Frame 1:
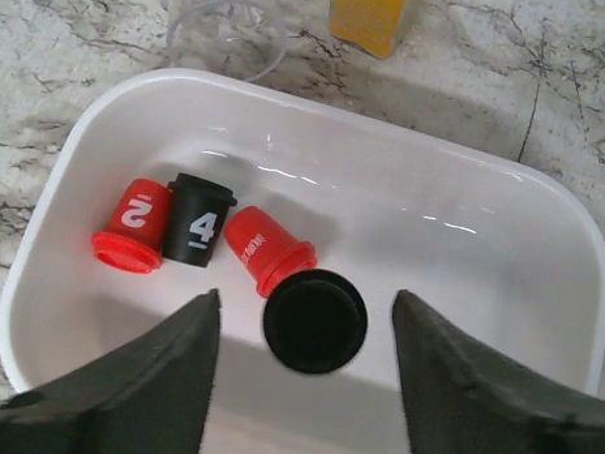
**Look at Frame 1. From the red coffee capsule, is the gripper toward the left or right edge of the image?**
right

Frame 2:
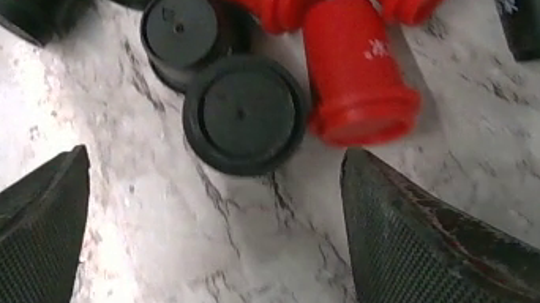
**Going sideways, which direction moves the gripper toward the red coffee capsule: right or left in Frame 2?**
right

